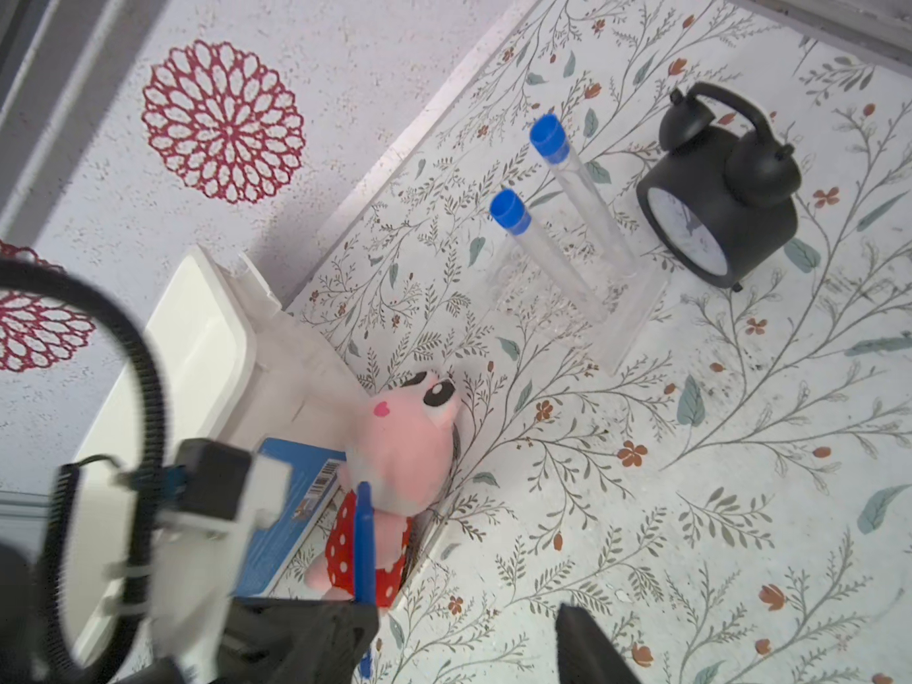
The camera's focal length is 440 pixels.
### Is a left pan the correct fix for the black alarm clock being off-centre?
no

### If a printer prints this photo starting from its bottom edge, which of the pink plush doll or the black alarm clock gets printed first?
the pink plush doll

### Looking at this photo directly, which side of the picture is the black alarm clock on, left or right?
right

